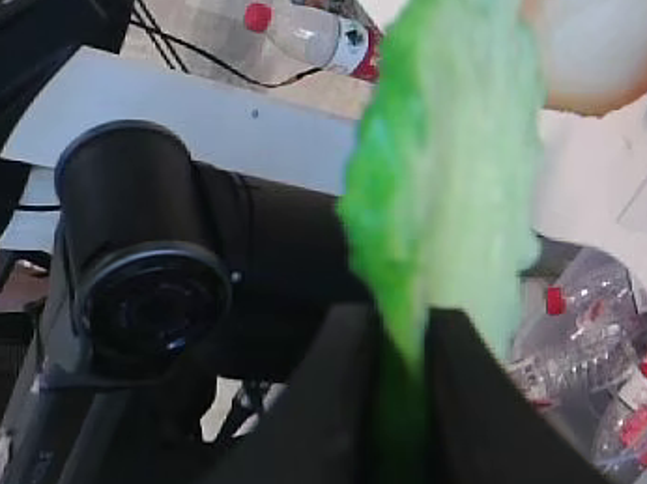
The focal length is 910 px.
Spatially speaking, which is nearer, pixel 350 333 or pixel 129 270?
pixel 350 333

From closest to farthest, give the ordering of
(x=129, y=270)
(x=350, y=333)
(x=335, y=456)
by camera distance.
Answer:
1. (x=335, y=456)
2. (x=350, y=333)
3. (x=129, y=270)

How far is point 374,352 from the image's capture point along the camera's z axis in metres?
0.108

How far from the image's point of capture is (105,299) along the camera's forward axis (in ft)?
1.208

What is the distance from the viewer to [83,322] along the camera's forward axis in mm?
373

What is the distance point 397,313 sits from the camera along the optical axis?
0.111m

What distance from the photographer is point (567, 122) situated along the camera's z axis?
1.263 feet

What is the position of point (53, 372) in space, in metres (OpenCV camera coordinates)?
(-0.116, 0.056, 0.414)

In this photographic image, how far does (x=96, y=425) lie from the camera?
458 mm

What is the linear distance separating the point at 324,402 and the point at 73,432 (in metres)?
0.393

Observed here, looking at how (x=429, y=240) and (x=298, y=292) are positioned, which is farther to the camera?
(x=298, y=292)

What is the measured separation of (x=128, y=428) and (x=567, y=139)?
10.43 inches

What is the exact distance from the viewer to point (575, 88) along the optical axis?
310 mm

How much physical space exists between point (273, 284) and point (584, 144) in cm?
14.8

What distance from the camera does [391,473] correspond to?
0.110 metres

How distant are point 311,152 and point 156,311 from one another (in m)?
0.649

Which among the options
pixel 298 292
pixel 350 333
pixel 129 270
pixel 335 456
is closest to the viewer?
pixel 335 456

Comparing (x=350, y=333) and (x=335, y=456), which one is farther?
(x=350, y=333)

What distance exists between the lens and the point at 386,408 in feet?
0.361

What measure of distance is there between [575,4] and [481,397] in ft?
0.743

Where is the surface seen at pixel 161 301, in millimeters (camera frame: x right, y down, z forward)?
(-64, 23, 373)

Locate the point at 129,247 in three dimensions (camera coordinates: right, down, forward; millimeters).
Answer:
(-75, 2, 366)

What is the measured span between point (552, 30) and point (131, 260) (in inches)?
7.17
